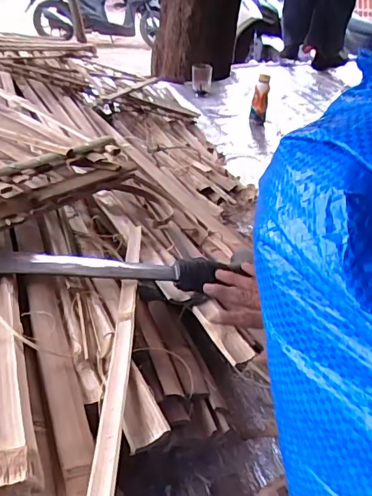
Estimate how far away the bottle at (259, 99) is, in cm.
137.3
